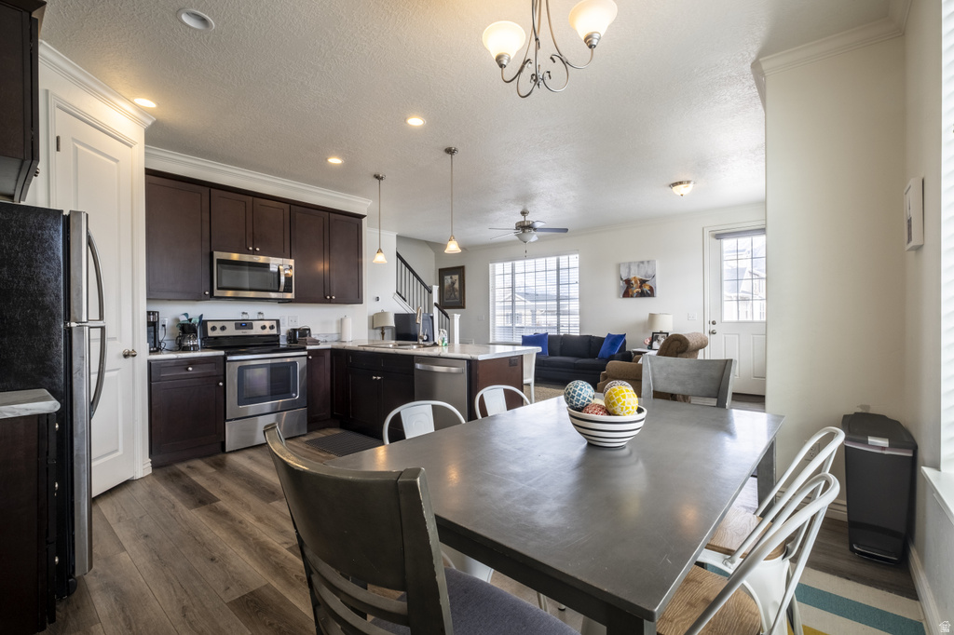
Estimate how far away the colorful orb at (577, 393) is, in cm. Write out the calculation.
Opposite edges: (579, 379), (579, 411)
Actual size ≈ 10.9 cm
Size in pixels = 411 - 379 = 32 px
Focal length ≈ 400 px
Depth = focal length × actual size / size in pixels = 400 × 10.9 / 32 = 136.2 cm
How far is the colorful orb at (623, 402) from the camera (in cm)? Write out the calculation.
Opposite edges: (603, 400), (638, 400)
Actual size ≈ 11.3 cm
Size in pixels = 638 - 603 = 35 px
Depth = focal length × actual size / size in pixels = 400 × 11.3 / 35 = 129.1 cm
